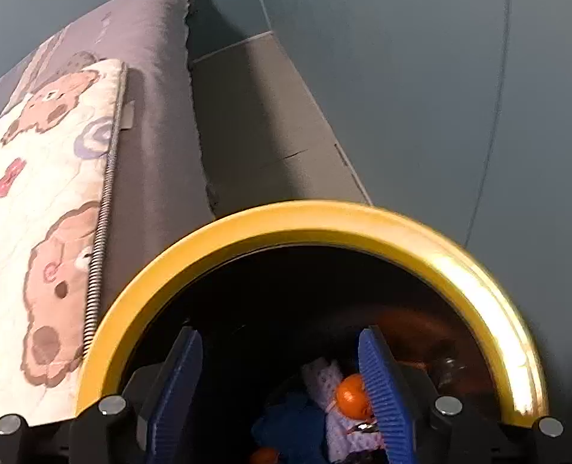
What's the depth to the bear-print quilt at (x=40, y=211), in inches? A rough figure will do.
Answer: Depth: 14 inches.
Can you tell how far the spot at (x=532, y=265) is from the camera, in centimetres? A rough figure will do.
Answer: Approximately 25 centimetres.
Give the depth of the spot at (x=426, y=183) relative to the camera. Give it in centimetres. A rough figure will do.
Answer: About 46 centimetres.
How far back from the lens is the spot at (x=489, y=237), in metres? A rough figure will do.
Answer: It's about 0.32 metres away.
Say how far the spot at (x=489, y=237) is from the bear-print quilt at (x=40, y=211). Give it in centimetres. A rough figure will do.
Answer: That's roughly 49 centimetres.
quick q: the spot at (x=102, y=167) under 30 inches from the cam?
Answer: yes
